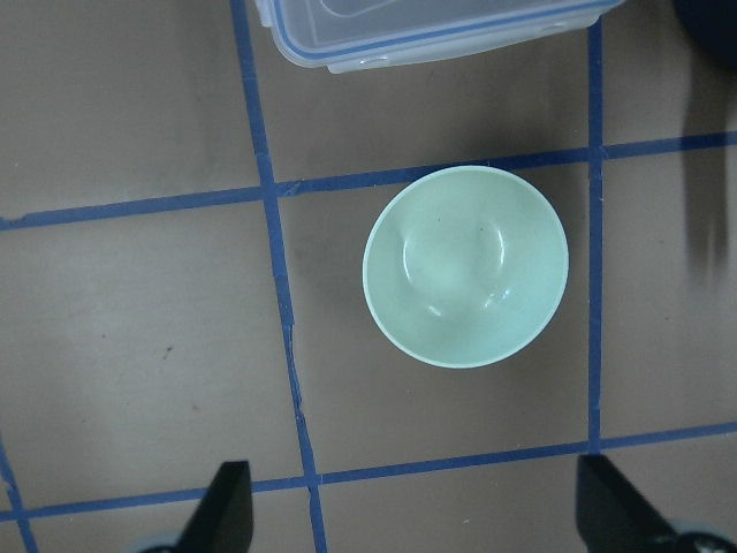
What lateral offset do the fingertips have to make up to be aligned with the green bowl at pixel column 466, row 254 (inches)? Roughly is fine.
right: 2
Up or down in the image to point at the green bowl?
up
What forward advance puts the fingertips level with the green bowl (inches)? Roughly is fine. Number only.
10
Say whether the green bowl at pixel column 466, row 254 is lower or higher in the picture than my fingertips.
higher
